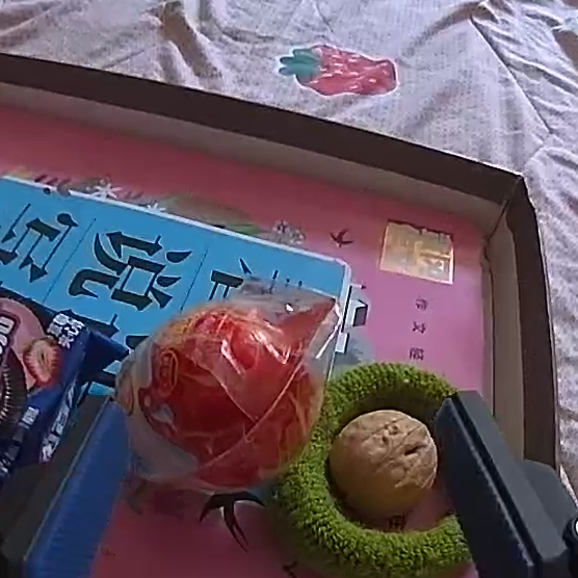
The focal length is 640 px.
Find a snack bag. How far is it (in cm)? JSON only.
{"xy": [220, 393], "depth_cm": 14.4}
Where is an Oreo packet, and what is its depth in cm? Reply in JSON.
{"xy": [1, 374], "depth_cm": 17.5}
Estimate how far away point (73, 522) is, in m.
0.086
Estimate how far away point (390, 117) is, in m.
0.359
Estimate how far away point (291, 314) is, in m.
0.161
